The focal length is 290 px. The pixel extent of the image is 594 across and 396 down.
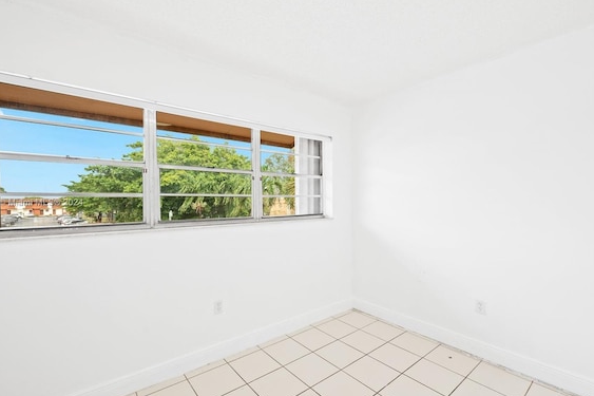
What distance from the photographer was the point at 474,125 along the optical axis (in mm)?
2551

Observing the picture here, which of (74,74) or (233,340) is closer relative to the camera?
(74,74)

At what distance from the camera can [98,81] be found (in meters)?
1.86

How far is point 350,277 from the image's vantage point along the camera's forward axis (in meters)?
3.55

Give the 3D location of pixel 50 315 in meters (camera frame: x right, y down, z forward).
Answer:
(-1.51, 0.72, 1.68)

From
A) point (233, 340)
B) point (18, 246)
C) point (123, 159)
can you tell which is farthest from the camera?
point (233, 340)

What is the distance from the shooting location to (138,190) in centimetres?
210

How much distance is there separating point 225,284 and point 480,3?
2.63m

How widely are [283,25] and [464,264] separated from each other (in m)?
2.45

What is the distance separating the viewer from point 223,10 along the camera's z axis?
1753 millimetres

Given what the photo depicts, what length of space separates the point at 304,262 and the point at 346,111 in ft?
6.13

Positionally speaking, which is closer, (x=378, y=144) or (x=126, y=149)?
(x=126, y=149)

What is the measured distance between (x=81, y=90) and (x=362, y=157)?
2.74 metres

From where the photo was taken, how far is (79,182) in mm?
1884

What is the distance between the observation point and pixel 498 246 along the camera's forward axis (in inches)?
95.0

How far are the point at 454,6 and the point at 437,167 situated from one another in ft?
4.58

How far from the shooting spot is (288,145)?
3219mm

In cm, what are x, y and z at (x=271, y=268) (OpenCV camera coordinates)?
(-25, 69, 276)

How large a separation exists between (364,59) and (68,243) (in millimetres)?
2543

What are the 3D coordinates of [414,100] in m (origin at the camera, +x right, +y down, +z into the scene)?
(1.18, -0.99, 2.98)

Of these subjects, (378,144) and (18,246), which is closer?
(18,246)

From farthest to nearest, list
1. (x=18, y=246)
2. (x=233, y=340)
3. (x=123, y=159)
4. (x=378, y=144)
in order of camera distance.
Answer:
(x=378, y=144) → (x=233, y=340) → (x=123, y=159) → (x=18, y=246)

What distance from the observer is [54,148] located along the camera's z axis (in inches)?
70.6
